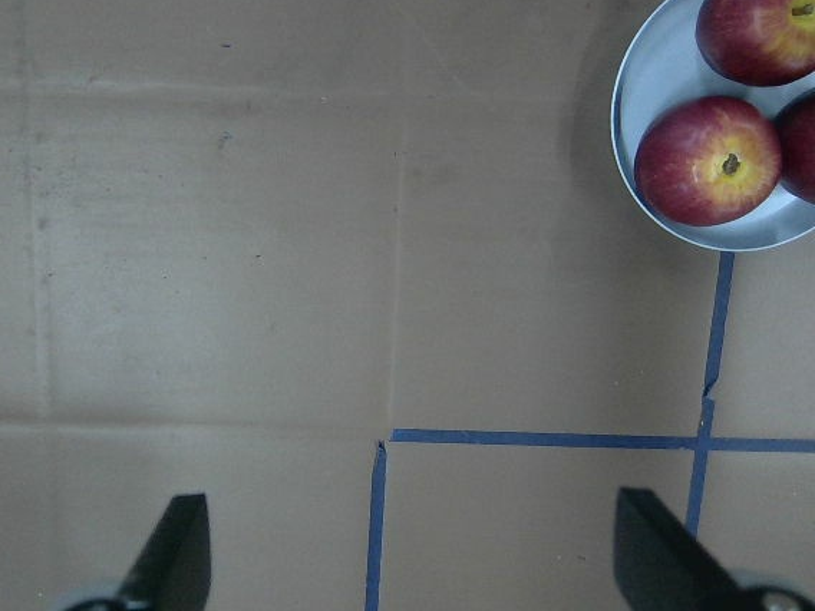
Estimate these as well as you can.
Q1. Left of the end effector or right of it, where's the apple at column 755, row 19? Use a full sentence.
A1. Aligning the TCP with the apple at column 755, row 19 requires a shift to the right.

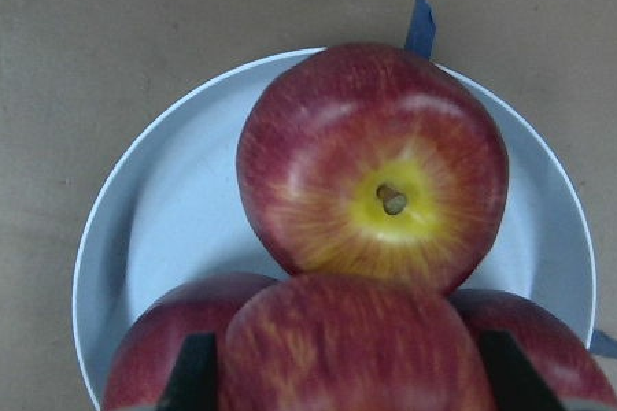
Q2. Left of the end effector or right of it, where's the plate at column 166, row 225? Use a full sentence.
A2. Aligning the TCP with the plate at column 166, row 225 requires a shift to the left.

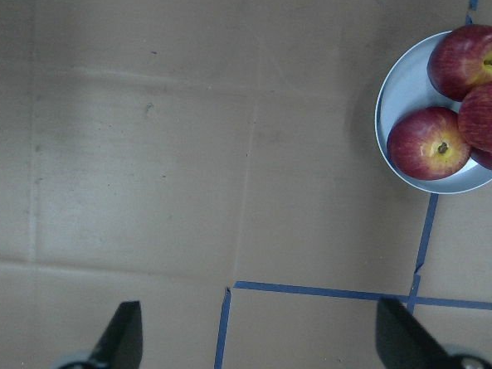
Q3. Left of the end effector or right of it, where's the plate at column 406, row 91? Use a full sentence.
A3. Aligning the TCP with the plate at column 406, row 91 requires a shift to the right.

